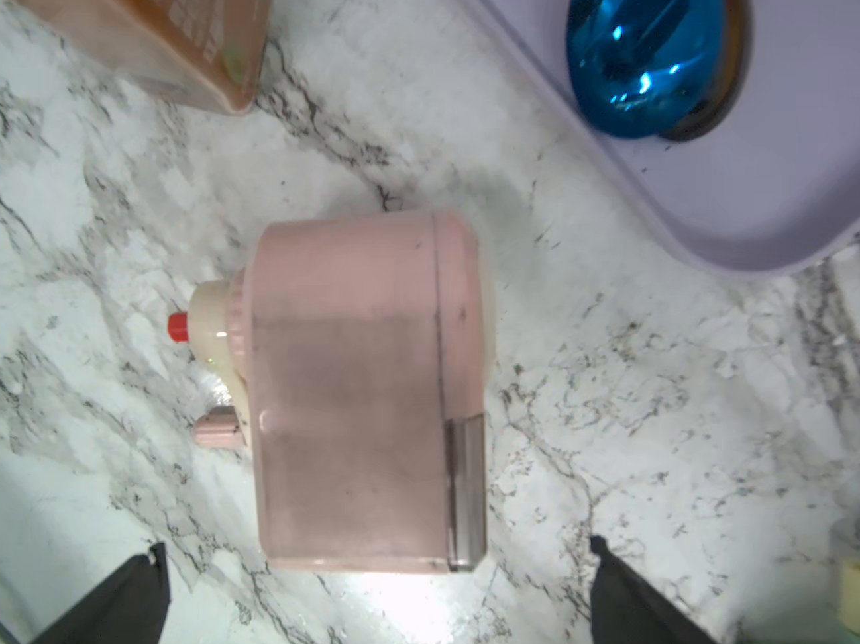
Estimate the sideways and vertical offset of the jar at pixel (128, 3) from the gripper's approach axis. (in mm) 52 millimetres left / 103 millimetres up
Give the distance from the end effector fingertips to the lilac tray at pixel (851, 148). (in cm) 18.8 centimetres
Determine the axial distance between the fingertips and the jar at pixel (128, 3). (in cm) 5.5 centimetres
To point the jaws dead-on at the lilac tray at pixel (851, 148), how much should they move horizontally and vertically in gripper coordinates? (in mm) 151 millimetres right / 72 millimetres up
